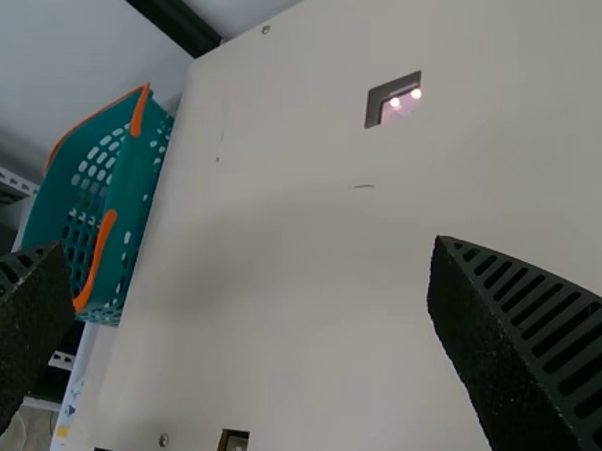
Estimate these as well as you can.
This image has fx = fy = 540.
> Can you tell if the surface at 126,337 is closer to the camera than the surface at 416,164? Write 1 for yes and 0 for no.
0
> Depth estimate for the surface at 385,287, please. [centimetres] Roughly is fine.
48 centimeters
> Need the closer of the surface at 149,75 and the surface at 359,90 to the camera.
the surface at 359,90
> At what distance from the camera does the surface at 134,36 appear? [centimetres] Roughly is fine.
94 centimeters
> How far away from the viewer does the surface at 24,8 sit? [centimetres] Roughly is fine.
92 centimeters
